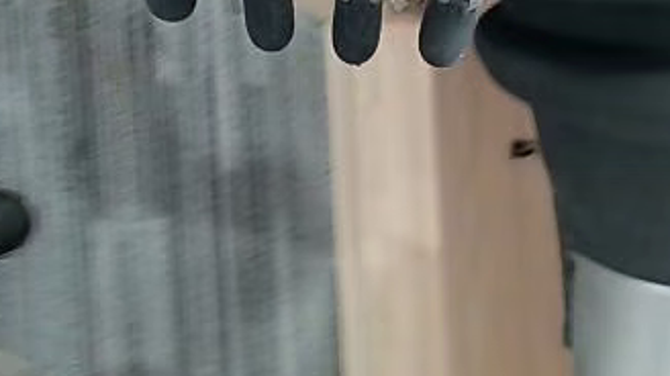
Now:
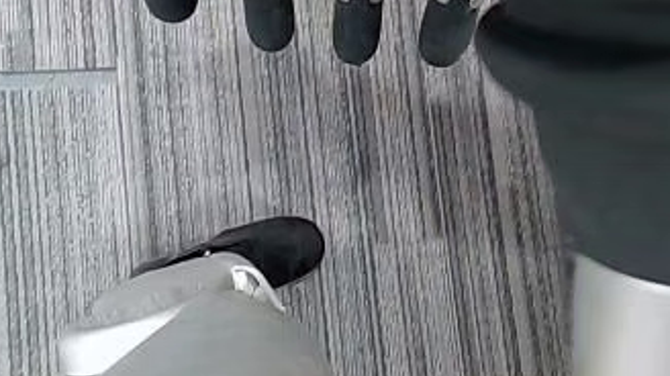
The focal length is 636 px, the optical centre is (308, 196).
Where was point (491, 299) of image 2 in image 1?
[207, 275]
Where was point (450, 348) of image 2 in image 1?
[164, 321]
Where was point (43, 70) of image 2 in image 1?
out of view
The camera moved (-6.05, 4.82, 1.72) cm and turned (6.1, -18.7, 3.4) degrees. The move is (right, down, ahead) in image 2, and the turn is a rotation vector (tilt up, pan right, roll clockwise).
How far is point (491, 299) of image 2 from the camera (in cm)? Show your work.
Same point in image 1: (207, 275)
Lens distortion: small
With the camera's turn undone = (207, 275) rotated by (-6.1, 18.7, -3.4) degrees = (424, 346)
Disparity in x = 424 - 491 = -67 px
Pixels from centre = 424 - 308 = 116 px
Depth = (focal length * move right - pixels from centre * move ahead) / disparity = (636 * (-6.05) - 116 * 1.72) / (-67) = (-3847.8 - 199.52) / (-67) = -4047.32 / (-67) = 60.4 cm
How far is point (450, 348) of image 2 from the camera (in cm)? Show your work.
Same point in image 1: (164, 321)
Lens distortion: small
With the camera's turn undone = (164, 321) rotated by (-6.1, 18.7, -3.4) degrees = (383, 393)
Disparity in x = 383 - 450 = -67 px
Pixels from centre = 383 - 308 = 75 px
Depth = (focal length * move right - pixels from centre * move ahead) / disparity = (636 * (-6.05) - 75 * 1.72) / (-67) = (-3847.8 - 129) / (-67) = -3976.8 / (-67) = 59.4 cm
